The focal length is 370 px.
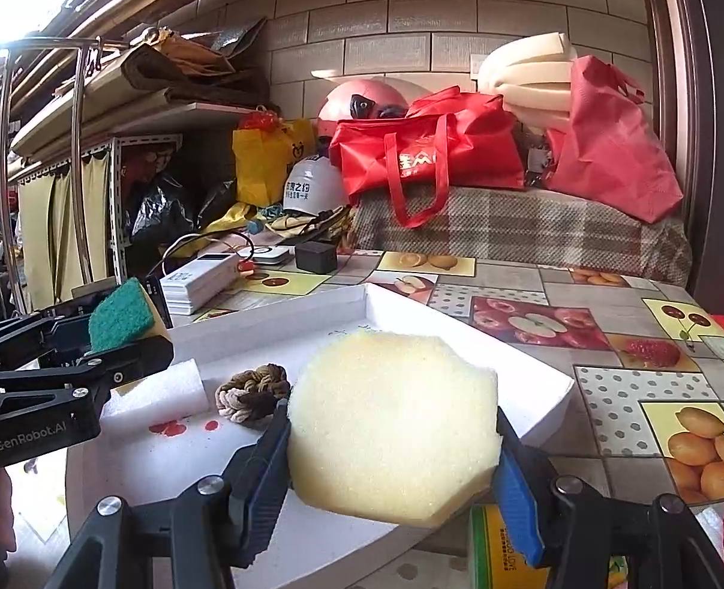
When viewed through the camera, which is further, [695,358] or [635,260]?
[635,260]

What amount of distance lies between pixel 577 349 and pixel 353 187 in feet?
1.88

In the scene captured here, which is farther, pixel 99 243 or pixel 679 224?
pixel 99 243

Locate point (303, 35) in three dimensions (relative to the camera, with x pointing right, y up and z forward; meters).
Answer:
(-0.208, 0.866, 1.006)

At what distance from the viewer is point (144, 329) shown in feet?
0.52

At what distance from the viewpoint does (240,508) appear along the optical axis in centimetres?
6.7

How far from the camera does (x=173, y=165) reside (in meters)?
1.04

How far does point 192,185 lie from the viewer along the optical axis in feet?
3.39

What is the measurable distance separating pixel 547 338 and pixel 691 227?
570 millimetres

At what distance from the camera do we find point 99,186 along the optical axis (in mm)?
903

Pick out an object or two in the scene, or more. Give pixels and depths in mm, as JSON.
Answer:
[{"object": "tablecloth", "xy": [621, 396], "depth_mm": 251}, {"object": "yellow box", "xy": [497, 562], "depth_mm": 117}]

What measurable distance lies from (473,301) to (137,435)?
1.294 feet

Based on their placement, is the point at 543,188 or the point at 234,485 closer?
the point at 234,485

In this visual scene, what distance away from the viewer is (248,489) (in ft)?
0.24

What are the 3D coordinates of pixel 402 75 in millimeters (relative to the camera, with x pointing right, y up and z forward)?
(107, 653, 960)

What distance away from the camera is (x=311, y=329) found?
14.63 inches

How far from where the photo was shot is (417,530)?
0.14 meters

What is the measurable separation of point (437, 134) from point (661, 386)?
0.58 m
